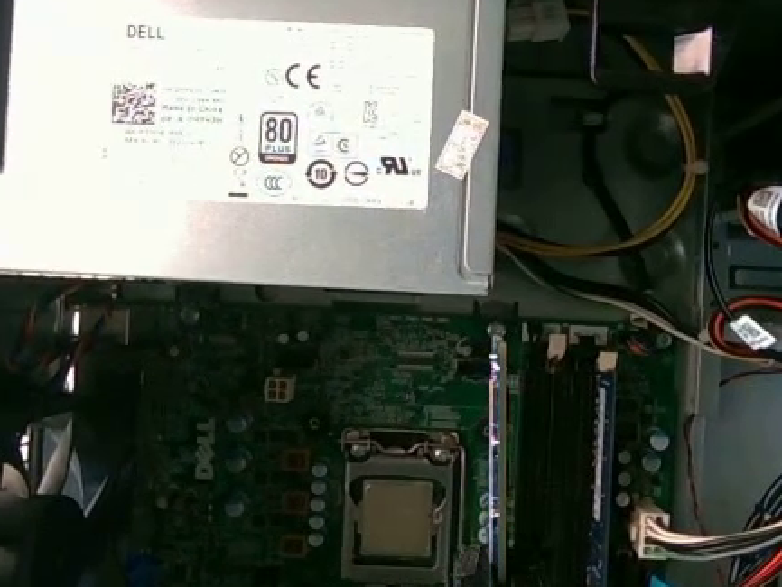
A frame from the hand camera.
The CPU socket — how wide is it in reality? (Unit: centimetres) Roughly is fine. Tell me briefly.
Somewhere near 5 cm.
How far does the CPU socket lie from the point of view of this shot? (Unit: centimetres) Roughly is fine. Tell me briefly.
30 cm, roughly.
